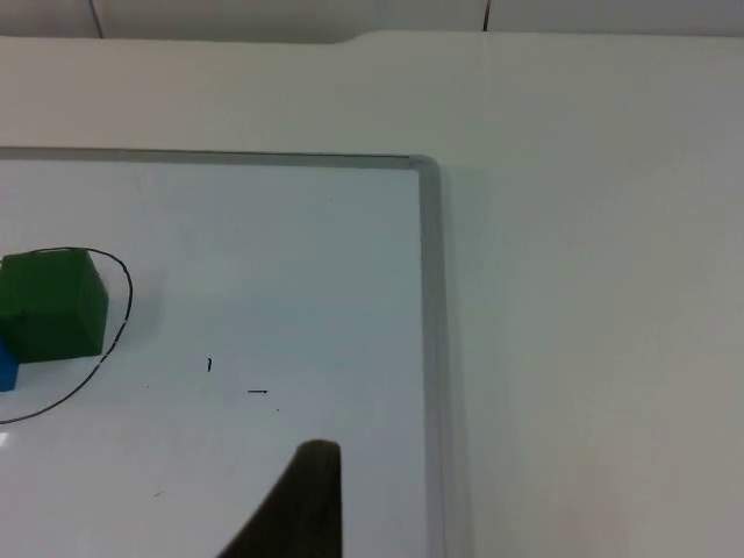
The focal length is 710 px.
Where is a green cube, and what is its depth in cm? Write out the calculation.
Location: (52, 291)
Edge pixels: (54, 251), (54, 359)
Size in the image = 359 − 251 = 108 px
True size ≈ 6.7 cm
Distance = focal length × true size / size in the image = 710 × 6.7 / 108 = 44.0 cm
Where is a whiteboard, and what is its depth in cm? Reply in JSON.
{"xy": [287, 270], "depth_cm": 49.7}
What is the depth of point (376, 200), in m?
0.542
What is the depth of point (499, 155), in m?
0.582
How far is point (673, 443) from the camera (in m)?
0.412
